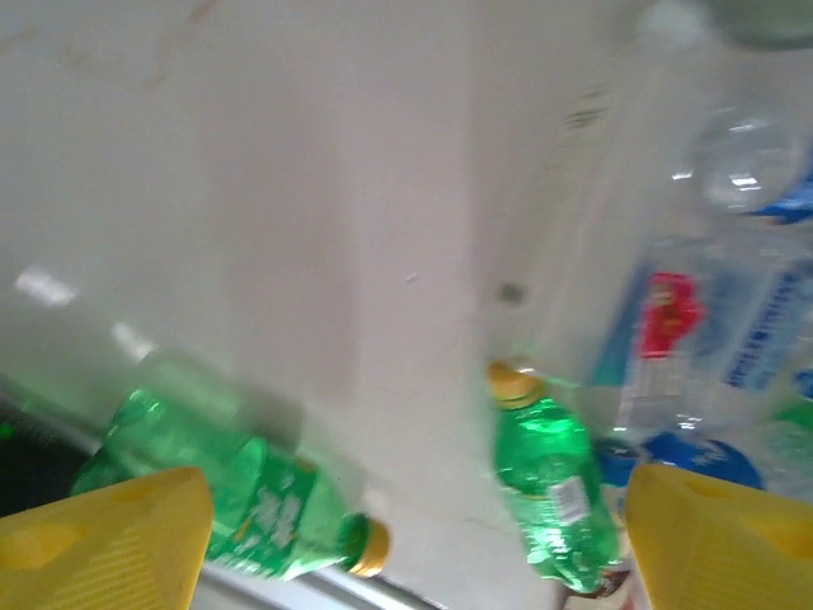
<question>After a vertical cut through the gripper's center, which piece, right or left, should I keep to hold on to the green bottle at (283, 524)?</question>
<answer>Left.</answer>
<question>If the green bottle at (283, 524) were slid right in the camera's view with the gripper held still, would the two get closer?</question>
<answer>Yes.</answer>
